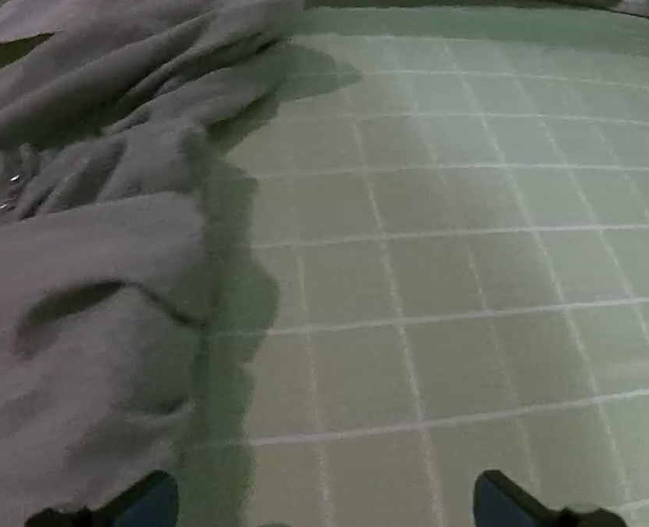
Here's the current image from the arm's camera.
Farther one, the point at column 428, row 445 or the point at column 313, row 155?
The point at column 313, row 155 lies farther out.
Depth ordering question: the point at column 561, row 77 in front of the point at column 278, row 141 relative to the camera?
no
For this image, is the camera closer to the point at column 243, row 62 or not, when compared with the point at column 521, row 357?
no
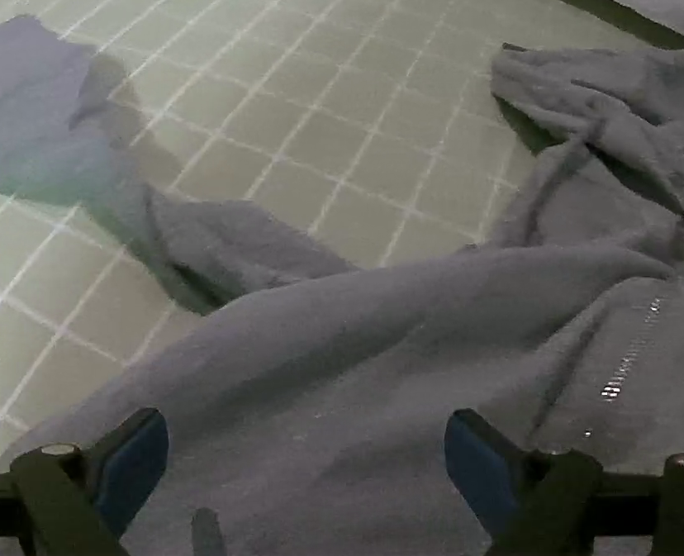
Farther one, the point at column 81, row 504 or the point at column 28, row 165?
The point at column 28, row 165 lies farther out.
Depth ordering question: the point at column 306, row 87 in front of the point at column 168, row 179 relative to the camera?
no
For this image, is the camera closer to the point at column 106, row 5 or not, when compared with the point at column 249, row 241?
no
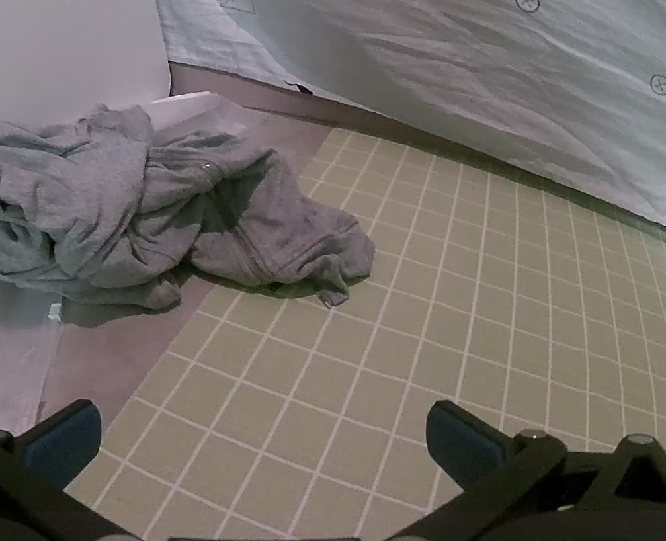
Farther one, the point at column 368, row 98 or the point at column 538, row 103?
The point at column 368, row 98 lies farther out.
Depth ordering question: the point at column 310, row 233 in front of the point at column 532, row 419 relative to the camera?
no
For this image, is the camera closer to the point at column 306, row 500 or not, when compared with the point at column 578, row 473?
no
